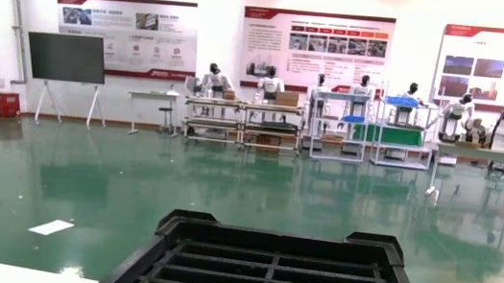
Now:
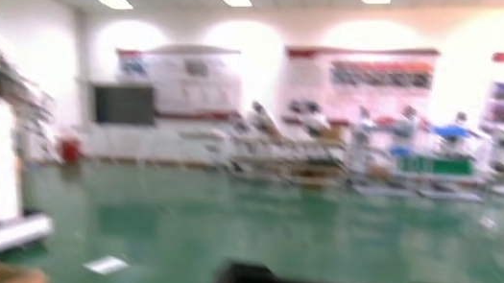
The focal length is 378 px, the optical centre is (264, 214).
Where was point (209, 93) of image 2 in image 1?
[163, 50]
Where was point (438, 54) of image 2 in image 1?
[395, 22]
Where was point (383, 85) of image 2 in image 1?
[341, 52]
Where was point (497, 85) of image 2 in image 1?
[449, 58]
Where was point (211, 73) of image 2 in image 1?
[165, 28]
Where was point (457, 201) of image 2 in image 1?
[406, 170]
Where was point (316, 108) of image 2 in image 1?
[274, 73]
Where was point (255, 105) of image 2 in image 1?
[212, 66]
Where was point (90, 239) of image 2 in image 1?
[33, 200]
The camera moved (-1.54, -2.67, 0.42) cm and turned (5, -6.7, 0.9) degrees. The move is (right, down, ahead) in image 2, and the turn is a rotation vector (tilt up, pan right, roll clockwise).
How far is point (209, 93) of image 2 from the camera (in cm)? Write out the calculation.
Same point in image 1: (163, 50)
Lens distortion: small
With the camera's turn undone = (163, 50) rotated by (-5, 6.7, -0.9) degrees = (209, 92)
Parallax in y = 92 − 93 = -1 px, too small to triangulate
Depth ≈ 649.0 cm
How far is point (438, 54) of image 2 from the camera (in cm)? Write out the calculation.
Same point in image 1: (395, 22)
Lens distortion: small
With the camera's turn undone = (395, 22) rotated by (-5, 6.7, -0.9) degrees = (437, 52)
Parallax in y = 52 − 54 = -2 px, too small to triangulate
Depth ≈ 563.1 cm
